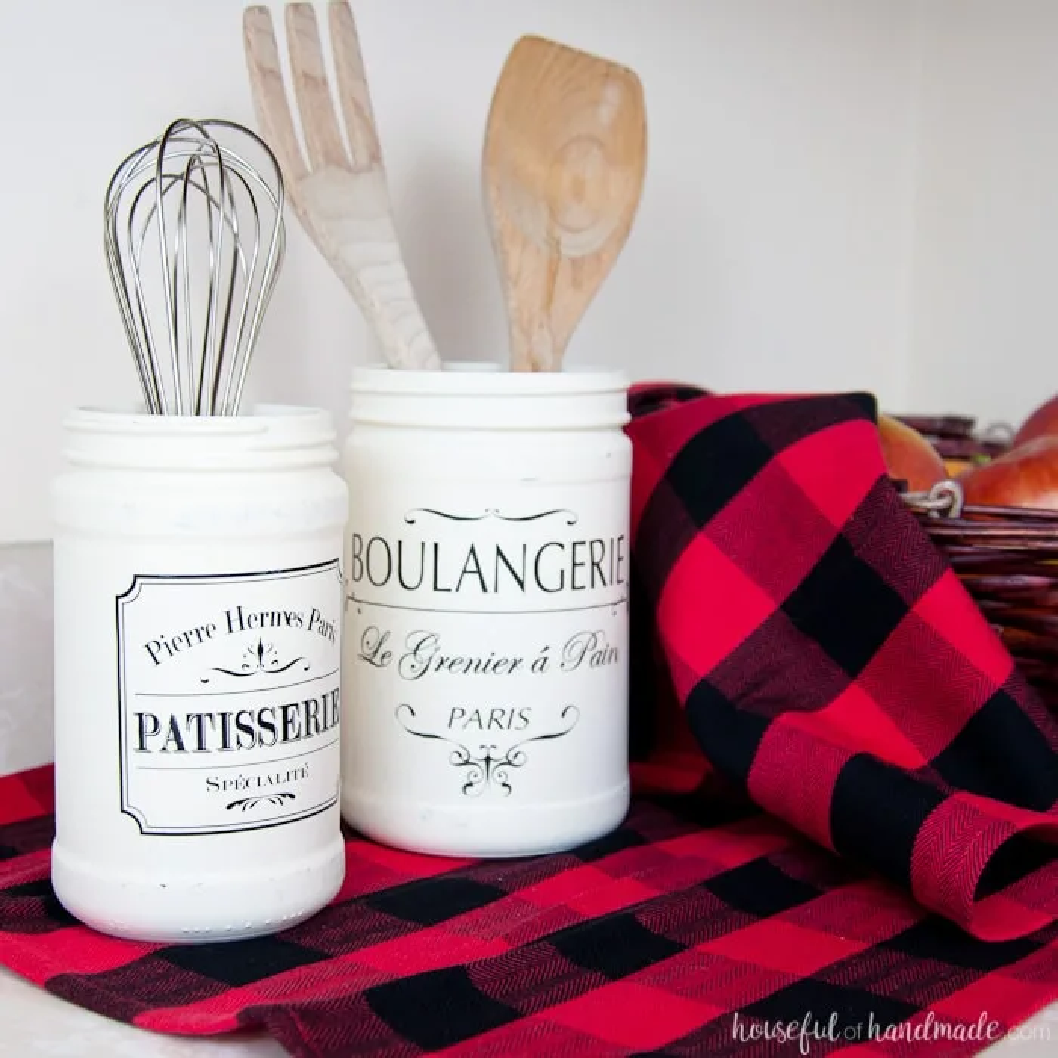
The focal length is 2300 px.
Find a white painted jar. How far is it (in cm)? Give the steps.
Location: (197, 674)
Edge pixels: (192, 937), (201, 420)
Size in pixels = √((201 − 192)² + (937 − 420)²) = 517 px
True size ≈ 15.9 cm
Depth = focal length × true size ÷ size in pixels = 2300 × 15.9 ÷ 517 = 70.7 cm
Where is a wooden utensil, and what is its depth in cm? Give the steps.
Location: (558, 188)
Edge pixels: (543, 369), (573, 49)
Size in pixels = √((573 − 543)² + (369 − 49)²) = 321 px
True size ≈ 11.8 cm
Depth = focal length × true size ÷ size in pixels = 2300 × 11.8 ÷ 321 = 84.5 cm
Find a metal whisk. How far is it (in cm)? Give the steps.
Location: (195, 262)
Edge pixels: (189, 413), (198, 123)
Size in pixels = √((198 − 189)² + (413 − 123)²) = 290 px
True size ≈ 10.4 cm
Depth = focal length × true size ÷ size in pixels = 2300 × 10.4 ÷ 290 = 82.5 cm
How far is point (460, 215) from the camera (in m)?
0.932
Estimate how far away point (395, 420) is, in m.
0.780
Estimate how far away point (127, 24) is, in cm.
82.8
